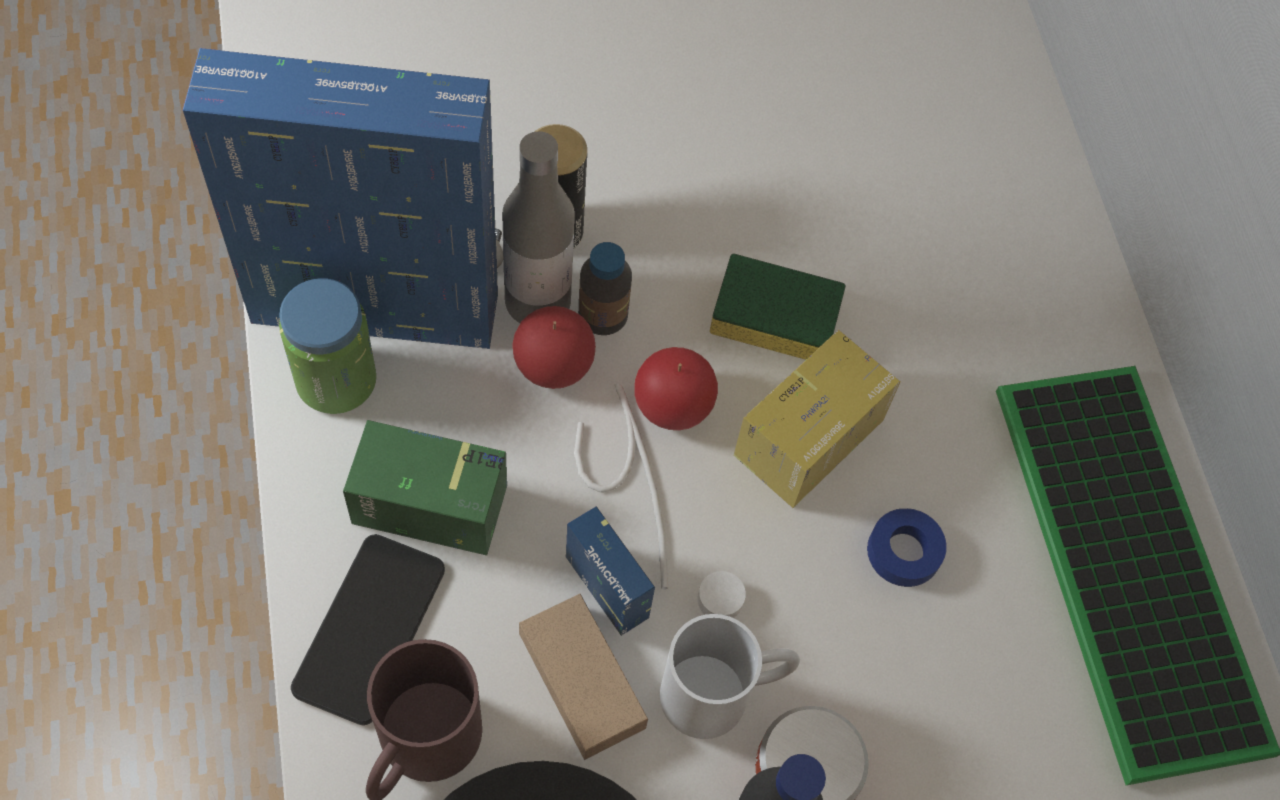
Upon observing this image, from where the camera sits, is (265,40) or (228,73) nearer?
(228,73)

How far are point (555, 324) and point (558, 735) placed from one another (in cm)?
34.0

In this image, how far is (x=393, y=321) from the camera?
1.376 metres

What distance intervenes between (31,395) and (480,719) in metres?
1.140

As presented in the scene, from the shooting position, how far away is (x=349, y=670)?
1.257m

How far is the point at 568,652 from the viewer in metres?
1.252

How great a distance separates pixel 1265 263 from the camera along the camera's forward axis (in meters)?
1.247

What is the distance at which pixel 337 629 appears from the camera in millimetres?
1271

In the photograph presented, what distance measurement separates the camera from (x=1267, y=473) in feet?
4.220

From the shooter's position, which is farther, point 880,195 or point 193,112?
point 880,195

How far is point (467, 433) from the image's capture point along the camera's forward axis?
4.483ft

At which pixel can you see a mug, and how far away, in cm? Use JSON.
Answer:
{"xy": [423, 711], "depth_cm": 124.9}

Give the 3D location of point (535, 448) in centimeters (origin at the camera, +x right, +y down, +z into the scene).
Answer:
(-9.0, 4.2, 136.4)

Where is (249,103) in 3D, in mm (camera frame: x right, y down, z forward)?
(-280, -213, 1135)

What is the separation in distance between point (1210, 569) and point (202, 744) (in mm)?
1181

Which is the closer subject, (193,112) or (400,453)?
(193,112)

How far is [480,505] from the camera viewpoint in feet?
4.139

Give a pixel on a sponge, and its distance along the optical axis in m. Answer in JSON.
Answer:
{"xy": [776, 307], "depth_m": 1.404}

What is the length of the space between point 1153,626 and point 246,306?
814mm
